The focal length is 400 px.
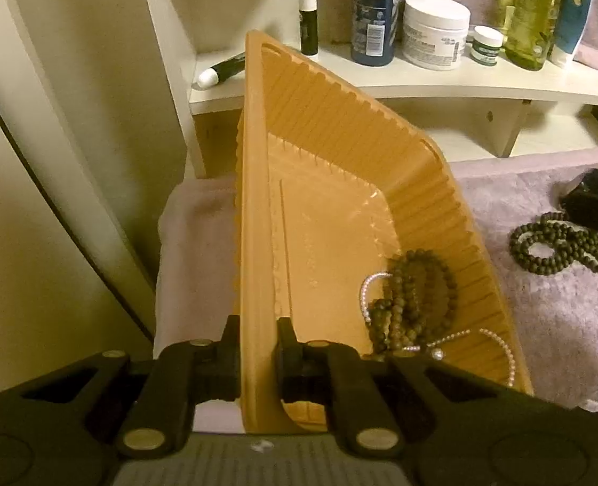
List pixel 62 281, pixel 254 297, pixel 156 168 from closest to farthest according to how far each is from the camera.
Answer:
pixel 254 297 < pixel 62 281 < pixel 156 168

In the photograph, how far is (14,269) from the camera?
34.3 centimetres

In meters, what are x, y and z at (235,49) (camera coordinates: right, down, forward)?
(-0.062, -0.197, 0.368)

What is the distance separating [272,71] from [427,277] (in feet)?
0.64

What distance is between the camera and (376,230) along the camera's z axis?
32.6 cm

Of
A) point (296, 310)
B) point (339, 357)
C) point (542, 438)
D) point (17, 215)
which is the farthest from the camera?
point (17, 215)

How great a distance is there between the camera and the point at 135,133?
0.45m

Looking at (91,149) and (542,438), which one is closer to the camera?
(542,438)

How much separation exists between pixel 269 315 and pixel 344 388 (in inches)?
1.81

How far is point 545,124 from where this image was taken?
1.515 feet

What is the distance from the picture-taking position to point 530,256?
32.1 centimetres

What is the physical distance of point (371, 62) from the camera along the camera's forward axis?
0.34 m

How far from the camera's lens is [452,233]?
1.014ft

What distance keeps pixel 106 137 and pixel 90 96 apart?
6.3 cm

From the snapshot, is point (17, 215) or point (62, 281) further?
point (62, 281)

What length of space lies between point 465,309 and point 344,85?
0.20 m

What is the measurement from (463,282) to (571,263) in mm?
146

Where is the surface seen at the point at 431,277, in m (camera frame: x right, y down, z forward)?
(0.105, 0.027, 0.302)

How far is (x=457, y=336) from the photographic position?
0.866 feet

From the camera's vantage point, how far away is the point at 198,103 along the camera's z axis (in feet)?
1.02

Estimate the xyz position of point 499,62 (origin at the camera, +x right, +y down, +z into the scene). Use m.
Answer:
(0.221, -0.191, 0.358)

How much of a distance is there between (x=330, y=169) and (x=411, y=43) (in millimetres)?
148

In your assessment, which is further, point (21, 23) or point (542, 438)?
point (21, 23)
